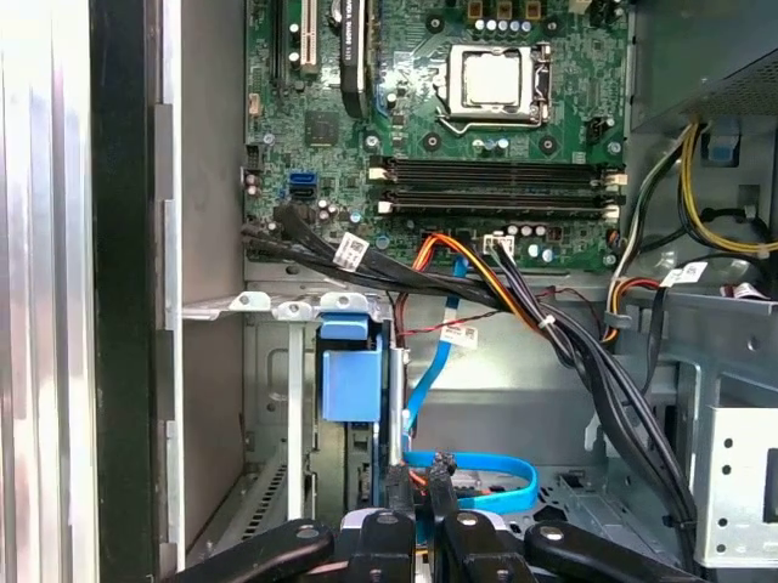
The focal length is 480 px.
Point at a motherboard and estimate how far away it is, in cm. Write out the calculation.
Location: (406, 120)
Edges: (245, 128), (622, 136)
Size in pixels = √((622 − 245)² + (136 − 128)²) = 377 px
True size ≈ 24.4 cm
Depth = focal length × true size ÷ size in pixels = 480 × 24.4 ÷ 377 = 31.1 cm
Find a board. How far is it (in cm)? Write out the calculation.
Location: (300, 128)
Edges: (245, 131), (622, 136)
Size in pixels = √((622 − 245)² + (136 − 131)²) = 377 px
True size ≈ 24.4 cm
Depth = focal length × true size ÷ size in pixels = 480 × 24.4 ÷ 377 = 31.1 cm
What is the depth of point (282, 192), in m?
0.306
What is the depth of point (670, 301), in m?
0.251
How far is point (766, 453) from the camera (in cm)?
17.5
